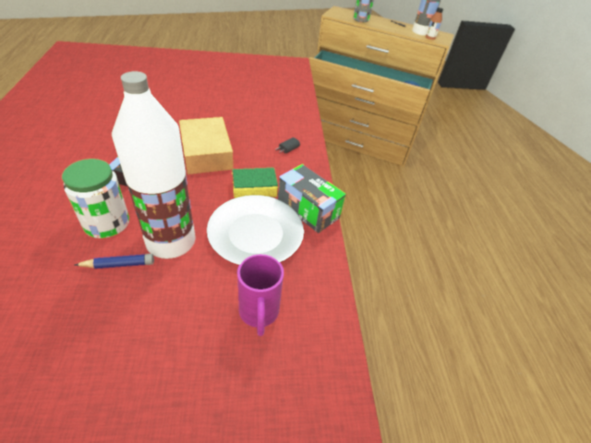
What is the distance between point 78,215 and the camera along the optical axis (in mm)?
639

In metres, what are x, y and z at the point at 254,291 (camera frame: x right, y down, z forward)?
(-0.056, 0.096, 0.514)

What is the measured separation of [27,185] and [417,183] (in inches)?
74.34

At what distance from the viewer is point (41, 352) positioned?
53.1 cm

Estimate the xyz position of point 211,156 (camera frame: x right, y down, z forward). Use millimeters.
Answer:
(-181, -140, 804)

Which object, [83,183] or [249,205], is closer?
[83,183]

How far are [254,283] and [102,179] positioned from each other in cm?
29.7

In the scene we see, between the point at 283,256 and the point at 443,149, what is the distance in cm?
208.9

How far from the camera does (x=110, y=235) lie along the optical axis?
0.68 m

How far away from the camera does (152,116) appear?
49.0cm

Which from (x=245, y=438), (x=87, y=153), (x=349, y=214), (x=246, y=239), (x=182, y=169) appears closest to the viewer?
(x=245, y=438)

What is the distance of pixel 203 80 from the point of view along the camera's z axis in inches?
44.05

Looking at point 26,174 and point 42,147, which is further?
point 42,147

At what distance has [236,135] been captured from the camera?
3.087 feet

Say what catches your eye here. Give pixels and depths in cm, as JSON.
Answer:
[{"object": "jar", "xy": [96, 197], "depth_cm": 60.9}, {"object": "box", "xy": [311, 197], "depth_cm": 70.4}, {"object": "mug", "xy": [259, 278], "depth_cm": 59.9}, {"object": "charger", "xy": [288, 145], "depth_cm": 89.5}]

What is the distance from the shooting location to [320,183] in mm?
736

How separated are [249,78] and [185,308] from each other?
0.80m

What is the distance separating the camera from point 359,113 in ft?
7.01
